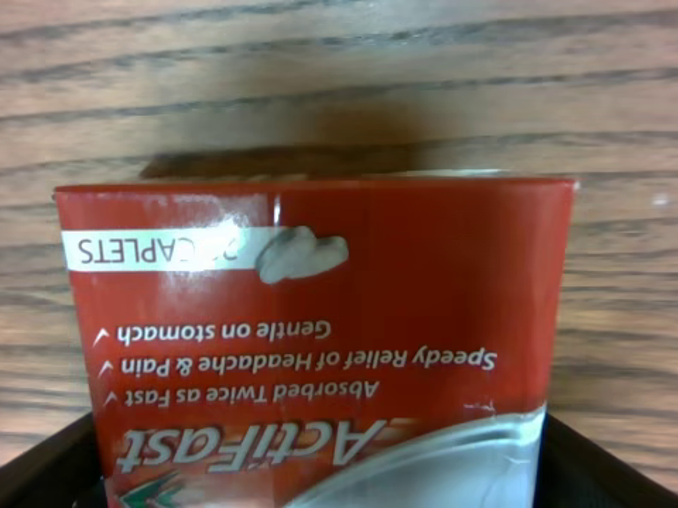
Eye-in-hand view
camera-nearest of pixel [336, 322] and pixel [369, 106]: Pixel [336, 322]
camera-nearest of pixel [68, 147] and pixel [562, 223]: Pixel [562, 223]
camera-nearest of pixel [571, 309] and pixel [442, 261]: Pixel [442, 261]
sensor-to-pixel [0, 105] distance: 0.085 meters
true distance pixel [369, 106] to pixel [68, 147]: 0.060 meters
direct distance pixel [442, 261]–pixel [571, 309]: 0.053 meters
